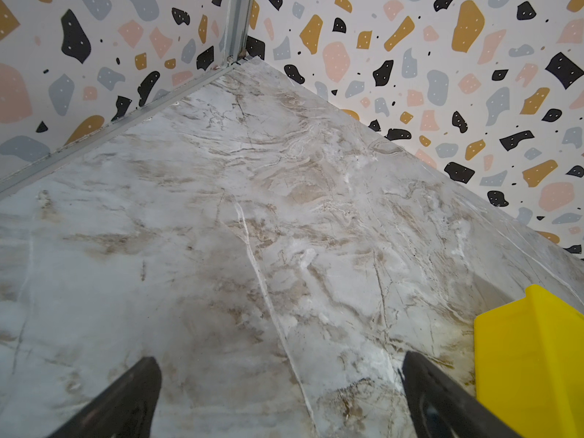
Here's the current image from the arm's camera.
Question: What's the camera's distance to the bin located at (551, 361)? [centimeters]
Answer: 20.3 centimeters, roughly.

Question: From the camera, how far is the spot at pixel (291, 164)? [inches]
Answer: 13.3 inches or so.

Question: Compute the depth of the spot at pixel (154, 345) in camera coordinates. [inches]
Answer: The spot at pixel (154, 345) sits about 6.7 inches away.

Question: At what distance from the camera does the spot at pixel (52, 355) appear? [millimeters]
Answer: Roughly 148 millimeters from the viewpoint.

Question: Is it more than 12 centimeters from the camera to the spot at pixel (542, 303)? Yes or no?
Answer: Yes.

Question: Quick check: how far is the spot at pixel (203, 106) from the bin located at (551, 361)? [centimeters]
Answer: About 44.1 centimeters, straight-line.

